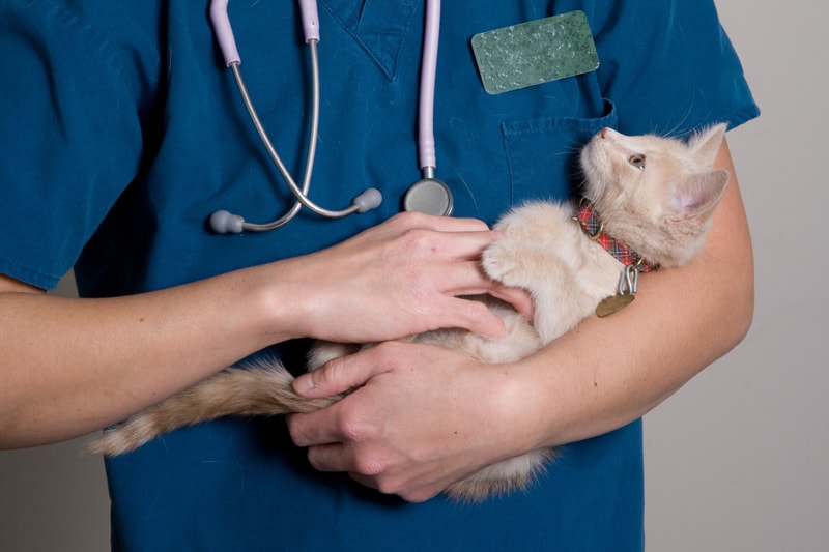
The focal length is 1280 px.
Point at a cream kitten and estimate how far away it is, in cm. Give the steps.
Pixel: (533, 259)
Endpoints: (97, 451), (724, 176)
Size in the image = sqrt((724 - 97)^2 + (451 - 176)^2) = 685 px
Physical size ≈ 42.8 cm
Distance = focal length * physical size / size in the image = 1280 * 42.8 / 685 = 80.0 cm
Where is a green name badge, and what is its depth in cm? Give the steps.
Pixel: (535, 52)
Endpoints: (478, 65), (592, 39)
Size in the image = sqrt((592 - 478)^2 + (65 - 39)^2) = 117 px
Physical size ≈ 7.0 cm
Distance = focal length * physical size / size in the image = 1280 * 7.0 / 117 = 76.6 cm
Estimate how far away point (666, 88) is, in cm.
78.9
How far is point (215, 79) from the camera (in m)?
0.732
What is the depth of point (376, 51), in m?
0.755
